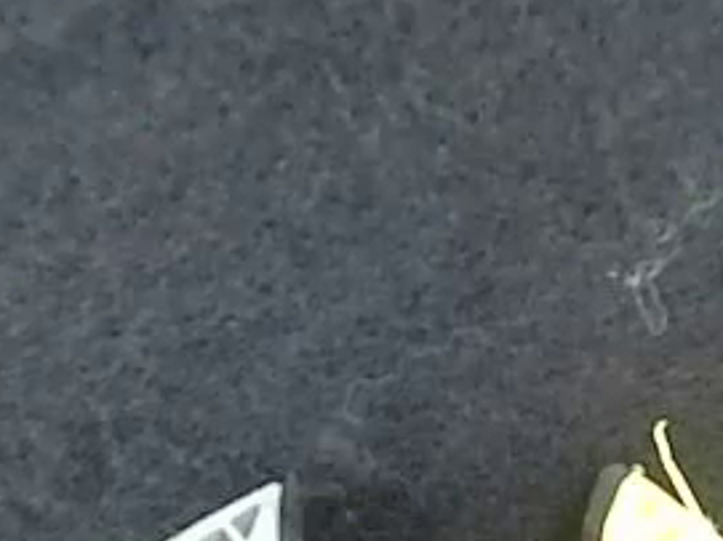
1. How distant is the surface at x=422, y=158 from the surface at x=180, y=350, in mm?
34
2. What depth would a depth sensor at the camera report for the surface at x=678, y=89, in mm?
120
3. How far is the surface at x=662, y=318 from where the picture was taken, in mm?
128
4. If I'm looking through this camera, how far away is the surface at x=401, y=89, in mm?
123
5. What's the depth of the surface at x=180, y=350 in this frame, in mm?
132
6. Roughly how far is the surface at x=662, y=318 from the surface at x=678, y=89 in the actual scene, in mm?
24
